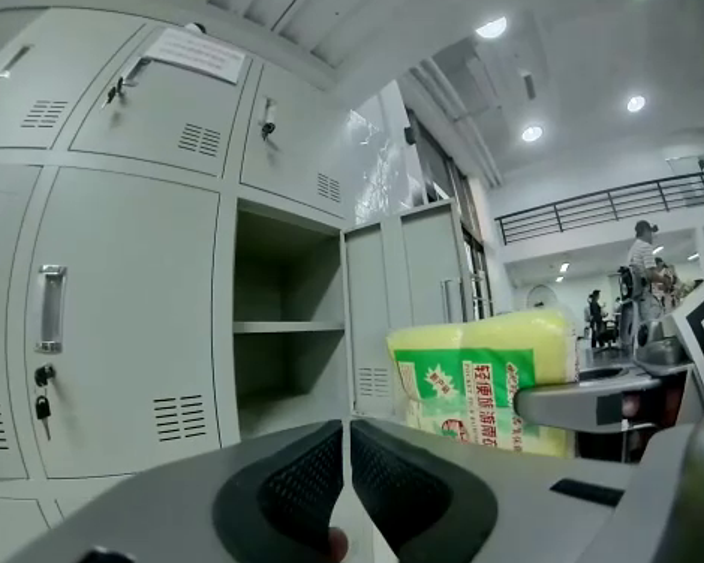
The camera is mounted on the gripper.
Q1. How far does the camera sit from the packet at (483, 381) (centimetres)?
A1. 15.4 centimetres

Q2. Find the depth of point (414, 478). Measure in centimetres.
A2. 5.8 centimetres

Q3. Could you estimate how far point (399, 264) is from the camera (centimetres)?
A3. 43.7 centimetres

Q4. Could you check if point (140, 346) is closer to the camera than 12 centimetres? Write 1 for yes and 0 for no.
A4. 0

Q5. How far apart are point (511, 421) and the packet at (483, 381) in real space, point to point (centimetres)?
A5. 4.0 centimetres

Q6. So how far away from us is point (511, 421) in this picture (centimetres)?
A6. 13.4 centimetres

